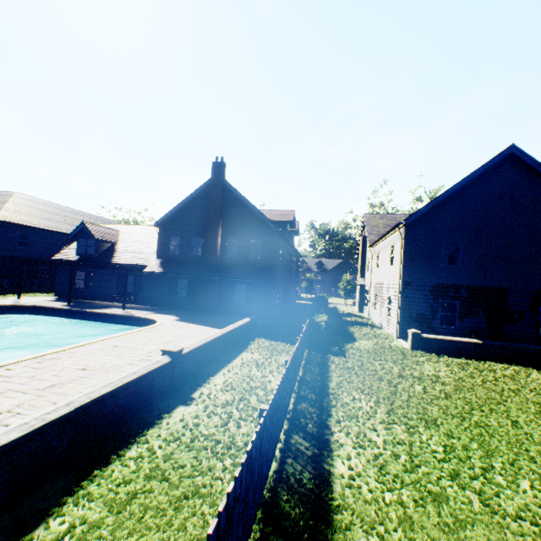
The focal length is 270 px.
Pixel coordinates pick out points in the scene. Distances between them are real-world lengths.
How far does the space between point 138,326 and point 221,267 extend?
727cm

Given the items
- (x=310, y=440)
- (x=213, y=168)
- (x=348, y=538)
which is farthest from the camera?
(x=213, y=168)

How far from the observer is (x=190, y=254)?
22.4 metres

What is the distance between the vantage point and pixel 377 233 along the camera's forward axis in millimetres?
27359

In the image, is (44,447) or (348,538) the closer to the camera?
(348,538)

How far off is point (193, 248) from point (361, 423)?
20.4 metres

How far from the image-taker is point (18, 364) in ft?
25.9

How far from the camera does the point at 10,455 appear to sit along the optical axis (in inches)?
135

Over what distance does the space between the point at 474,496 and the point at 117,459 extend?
5.56m

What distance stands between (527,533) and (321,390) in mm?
4556

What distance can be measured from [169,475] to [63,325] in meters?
19.3

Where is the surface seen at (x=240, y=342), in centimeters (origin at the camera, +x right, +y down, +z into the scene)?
(-138, 332, 1242)

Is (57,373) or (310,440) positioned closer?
(310,440)

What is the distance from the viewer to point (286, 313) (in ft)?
82.6

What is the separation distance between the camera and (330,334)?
16.1 meters

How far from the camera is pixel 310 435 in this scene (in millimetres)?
5363

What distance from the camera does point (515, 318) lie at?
1484 centimetres

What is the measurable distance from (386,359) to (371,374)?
2.43 m

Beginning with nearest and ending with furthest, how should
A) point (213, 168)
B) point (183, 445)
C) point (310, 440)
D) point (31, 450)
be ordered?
point (31, 450) < point (183, 445) < point (310, 440) < point (213, 168)

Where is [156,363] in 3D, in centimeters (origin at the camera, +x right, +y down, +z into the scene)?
(-272, 224, 648)

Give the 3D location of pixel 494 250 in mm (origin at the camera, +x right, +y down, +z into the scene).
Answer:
(12553, -1115, 15188)

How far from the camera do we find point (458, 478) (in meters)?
4.37

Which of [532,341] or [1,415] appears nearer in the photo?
[1,415]
